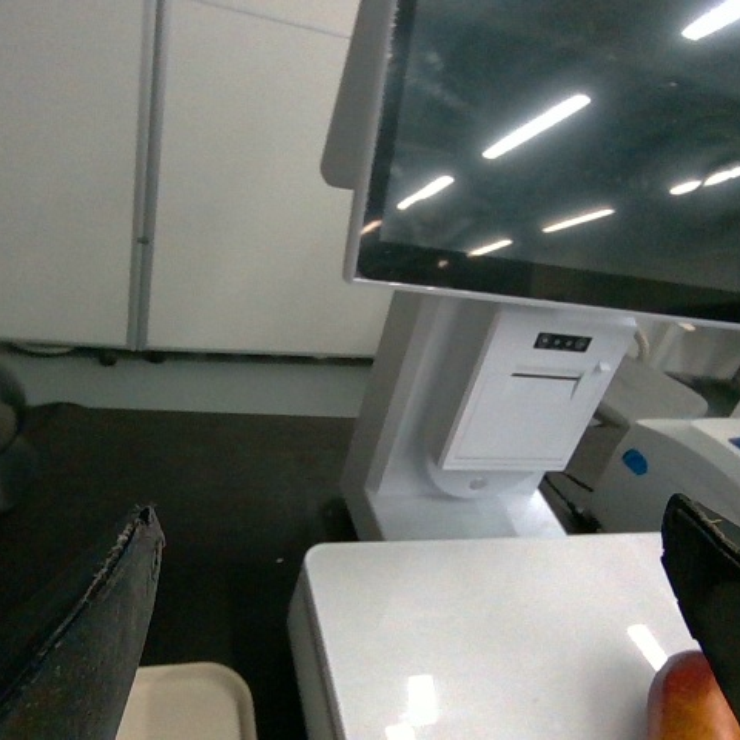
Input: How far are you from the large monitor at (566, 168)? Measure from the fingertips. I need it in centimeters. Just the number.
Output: 33.4
